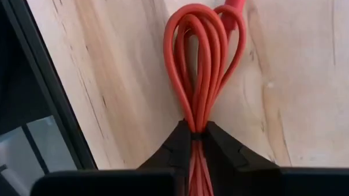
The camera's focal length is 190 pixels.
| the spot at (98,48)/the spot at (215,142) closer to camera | The spot at (215,142). |
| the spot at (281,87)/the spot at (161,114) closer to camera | The spot at (281,87). |
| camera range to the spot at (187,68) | 9.3cm. |
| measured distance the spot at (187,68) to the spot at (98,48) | 5.2cm. |
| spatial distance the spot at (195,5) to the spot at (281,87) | 5.3cm. |
